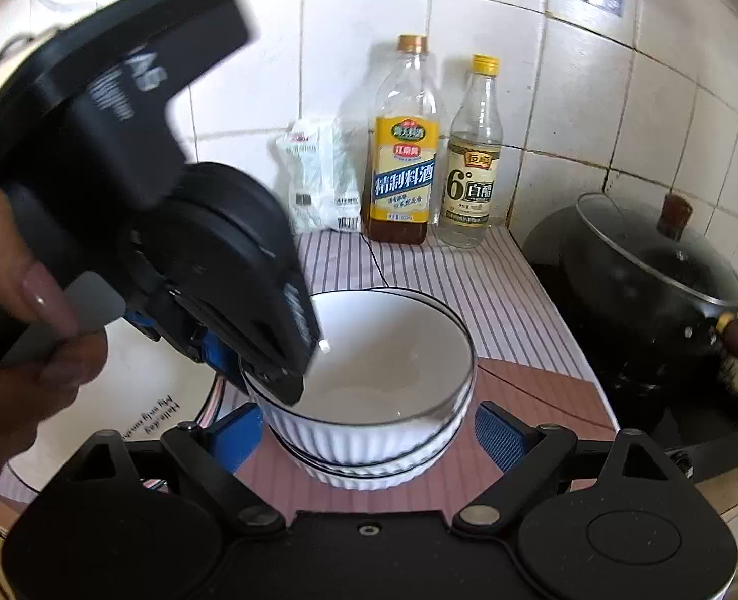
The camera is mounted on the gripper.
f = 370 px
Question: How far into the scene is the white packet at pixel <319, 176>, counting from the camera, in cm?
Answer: Around 44.2cm

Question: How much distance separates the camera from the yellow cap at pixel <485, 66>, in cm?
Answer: Around 34.5cm

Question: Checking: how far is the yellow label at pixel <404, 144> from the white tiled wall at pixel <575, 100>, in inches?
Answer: Around 10.3in

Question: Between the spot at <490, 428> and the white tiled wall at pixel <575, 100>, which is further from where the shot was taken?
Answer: The white tiled wall at pixel <575, 100>

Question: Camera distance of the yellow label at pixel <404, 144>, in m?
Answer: Around 0.391m

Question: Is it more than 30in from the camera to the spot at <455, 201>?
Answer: No

